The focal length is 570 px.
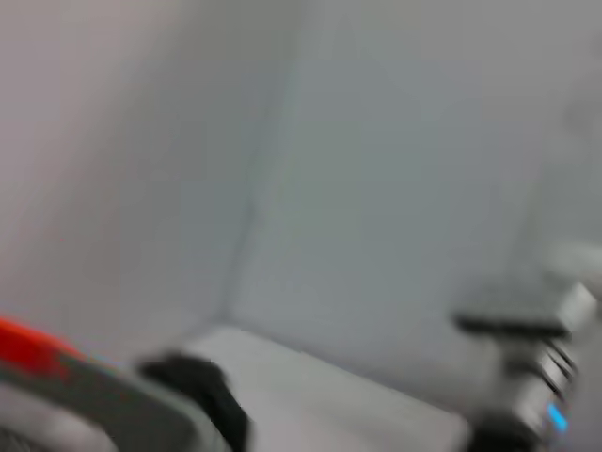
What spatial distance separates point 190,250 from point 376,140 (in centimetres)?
31.3

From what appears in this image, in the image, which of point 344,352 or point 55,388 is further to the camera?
point 344,352

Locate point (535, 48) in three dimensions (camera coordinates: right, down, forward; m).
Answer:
(0.319, -0.241, 0.769)

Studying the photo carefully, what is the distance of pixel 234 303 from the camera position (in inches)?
36.34

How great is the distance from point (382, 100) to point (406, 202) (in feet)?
0.499

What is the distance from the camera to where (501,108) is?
0.790 m

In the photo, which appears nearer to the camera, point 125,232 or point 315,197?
point 125,232

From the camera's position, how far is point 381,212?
848mm

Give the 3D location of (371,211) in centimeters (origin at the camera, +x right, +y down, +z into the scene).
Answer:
(11.3, -2.8, 85.2)

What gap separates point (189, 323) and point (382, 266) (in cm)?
29.4

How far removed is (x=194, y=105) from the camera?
0.639 m

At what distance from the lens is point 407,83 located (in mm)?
813

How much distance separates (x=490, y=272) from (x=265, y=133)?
382mm

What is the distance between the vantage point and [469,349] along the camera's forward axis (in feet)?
2.784

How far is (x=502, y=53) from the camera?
779 millimetres

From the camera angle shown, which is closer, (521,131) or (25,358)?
(25,358)

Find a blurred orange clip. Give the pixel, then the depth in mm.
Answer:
(28, 344), 346 mm

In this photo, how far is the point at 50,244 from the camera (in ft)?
1.639
